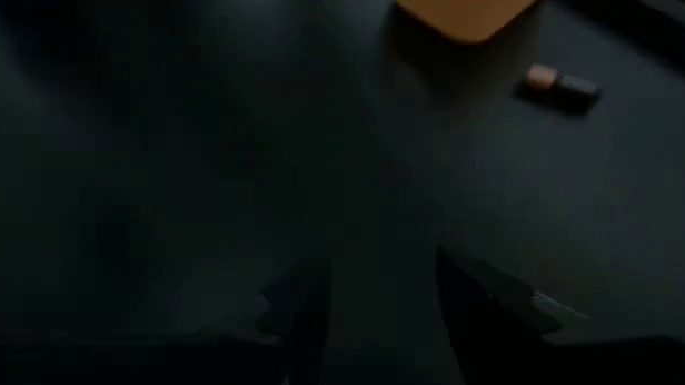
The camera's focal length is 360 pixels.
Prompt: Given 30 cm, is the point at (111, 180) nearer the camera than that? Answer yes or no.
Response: yes

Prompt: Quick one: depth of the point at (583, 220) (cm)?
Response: 20 cm

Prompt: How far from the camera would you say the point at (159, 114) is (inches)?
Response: 9 in

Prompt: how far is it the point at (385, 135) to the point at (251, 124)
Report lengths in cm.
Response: 8 cm

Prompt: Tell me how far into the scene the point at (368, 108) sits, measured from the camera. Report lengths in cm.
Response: 24 cm

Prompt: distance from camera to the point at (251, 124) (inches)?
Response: 9 in

